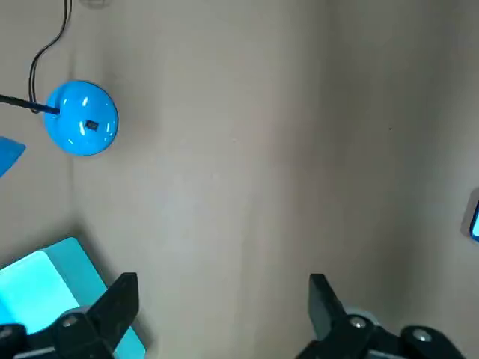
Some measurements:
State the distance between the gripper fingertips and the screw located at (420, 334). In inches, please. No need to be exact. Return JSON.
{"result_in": 4}

